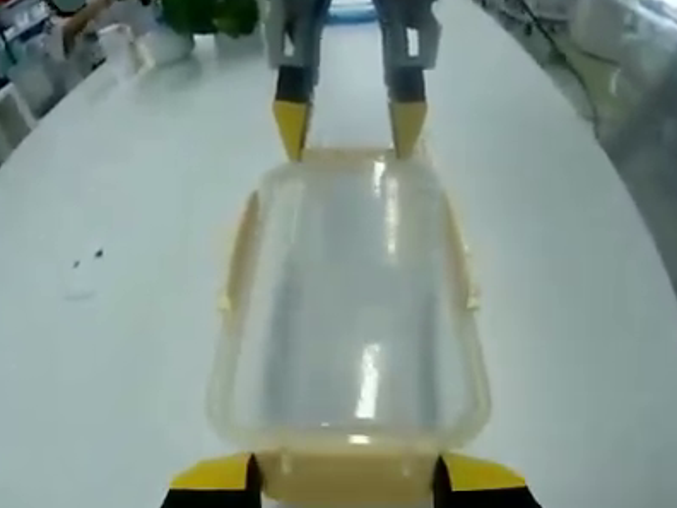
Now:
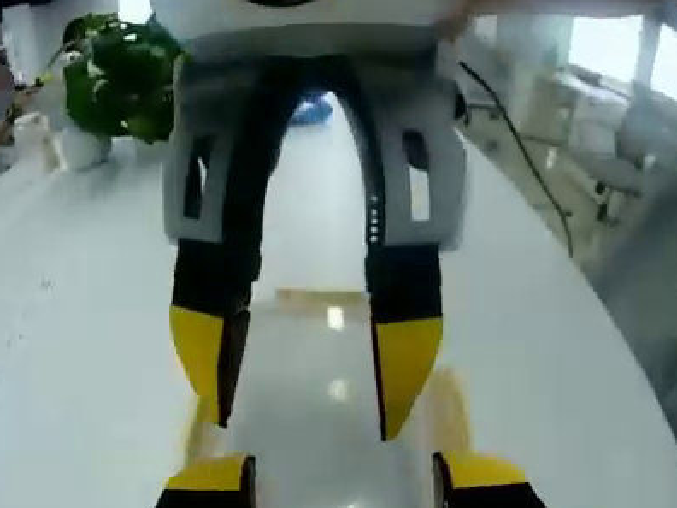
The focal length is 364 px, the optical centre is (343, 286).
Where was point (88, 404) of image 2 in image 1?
[210, 201]
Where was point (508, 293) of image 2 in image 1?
[532, 140]
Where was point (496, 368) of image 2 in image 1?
[517, 181]
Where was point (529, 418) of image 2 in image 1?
[539, 215]
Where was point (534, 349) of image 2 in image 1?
[548, 176]
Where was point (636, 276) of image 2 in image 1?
[643, 147]
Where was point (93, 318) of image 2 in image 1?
[209, 152]
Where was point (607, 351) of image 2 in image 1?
[611, 192]
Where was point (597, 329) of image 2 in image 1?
[604, 176]
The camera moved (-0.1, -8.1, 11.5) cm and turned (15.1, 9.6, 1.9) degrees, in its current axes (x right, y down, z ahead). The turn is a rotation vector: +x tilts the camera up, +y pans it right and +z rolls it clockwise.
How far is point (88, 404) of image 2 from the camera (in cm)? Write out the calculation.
In image 1: (210, 201)
Lens distortion: too large to triangulate
Depth by eye ≈ 21.3 cm
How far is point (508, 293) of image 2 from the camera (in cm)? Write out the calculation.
In image 1: (532, 140)
Lens distortion: too large to triangulate
Depth by eye ≈ 31.8 cm
